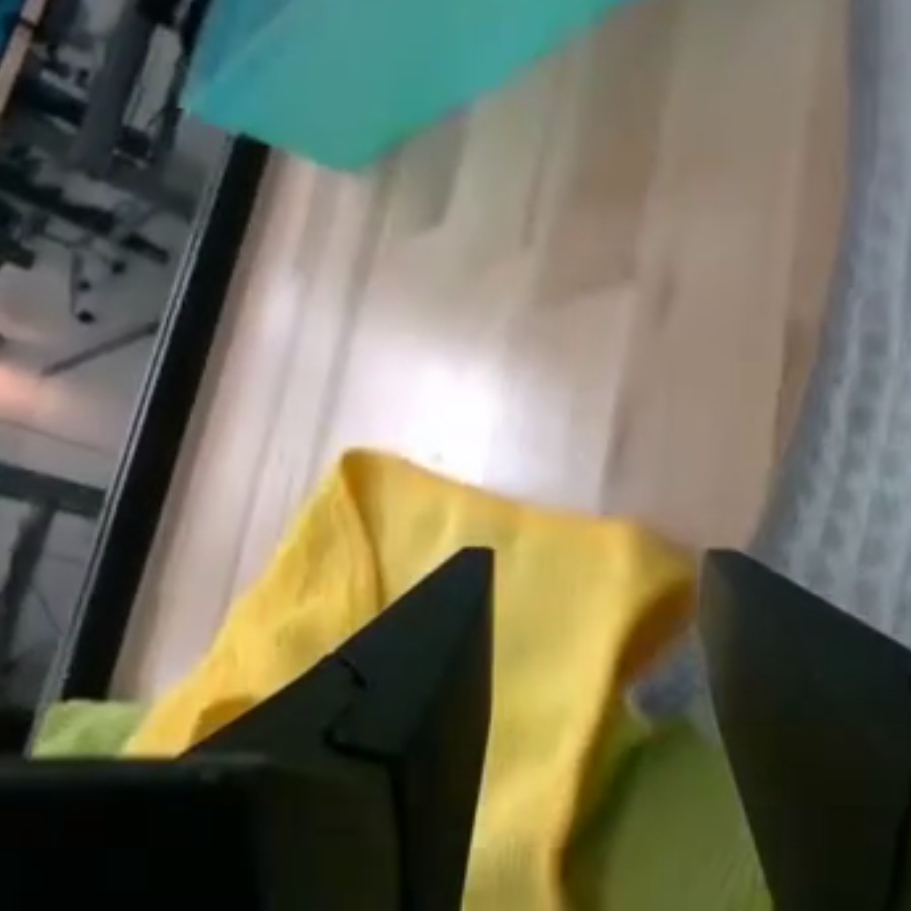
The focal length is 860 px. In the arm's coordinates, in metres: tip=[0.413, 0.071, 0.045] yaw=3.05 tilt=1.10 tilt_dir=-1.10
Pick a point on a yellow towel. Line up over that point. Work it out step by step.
Yellow towel: pixel (590, 579)
Going straight down, the gripper lands at: (839, 668)
Gap right in the image ≈ -0.045 m
Gap up in the image ≈ 0.025 m
Image right, in the arm's axes = (cos(yaw), sin(yaw)) = (cos(3.05), sin(3.05)) = (-0.996, 0.091)
Image up, in the arm's axes = (-sin(yaw), cos(yaw)) = (-0.091, -0.996)
Move = gap right × image right + gap up × image up = -0.045 × (-0.996, 0.091) + 0.025 × (-0.091, -0.996) = (0.043, -0.029) m
New position = tip + move = (0.413, 0.071) + (0.043, -0.029) = (0.456, 0.042) m
Distance to move = √(0.043² + (-0.029)²) = 0.052 m
Already lined up (within 0.02 m)? 0.052 ≥ 0.02, so no
